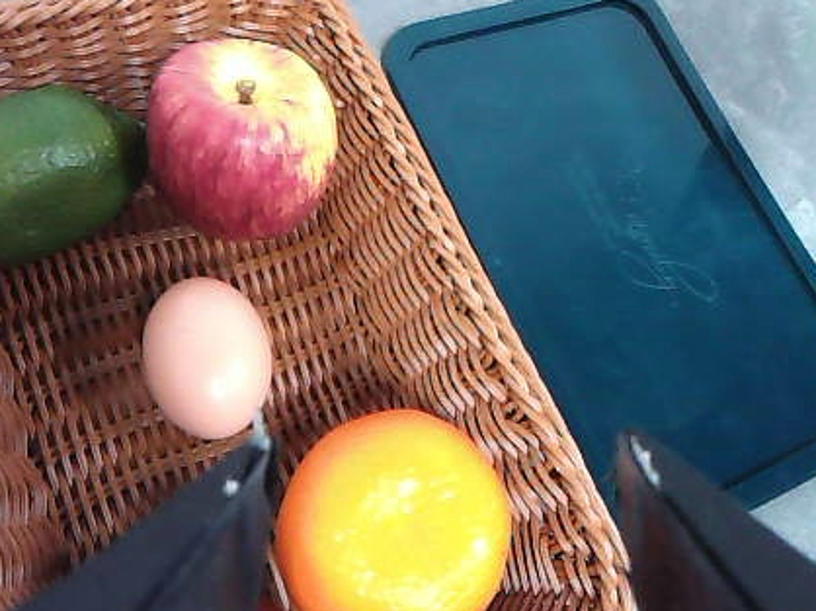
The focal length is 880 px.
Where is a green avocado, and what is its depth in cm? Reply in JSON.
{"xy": [24, 174], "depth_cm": 30.3}
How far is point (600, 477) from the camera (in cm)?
37.1
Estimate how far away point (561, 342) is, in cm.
39.3
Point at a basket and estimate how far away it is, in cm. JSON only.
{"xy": [28, 448], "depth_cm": 31.5}
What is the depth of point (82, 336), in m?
0.339
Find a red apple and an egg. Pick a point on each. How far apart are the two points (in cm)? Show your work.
Red apple: at (241, 112), depth ≈ 31.3 cm
Egg: at (205, 336), depth ≈ 30.8 cm
Difference across the image ≈ 8.0 cm
Depth difference = 31.3 - 30.8 = 0.5 cm
Straight-line distance = √(difference across the image² + depth difference²) = √(8.0² + 0.5²) = 8.0 cm
